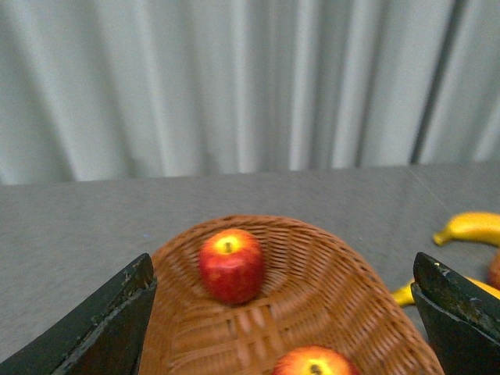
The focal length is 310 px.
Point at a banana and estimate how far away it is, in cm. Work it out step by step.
Position in the image: (480, 226)
Edges: (466, 212), (466, 240)
Size in pixels = 240 - 212 = 28 px
Actual size ~ 3.9 cm
Distance from the camera = focal length * actual size / size in pixels = 310 * 3.9 / 28 = 43.2 cm
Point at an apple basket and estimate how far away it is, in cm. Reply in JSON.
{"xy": [322, 297], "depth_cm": 33.2}
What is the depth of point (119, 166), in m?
0.601
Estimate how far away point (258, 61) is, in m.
0.509
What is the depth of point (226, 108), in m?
0.565
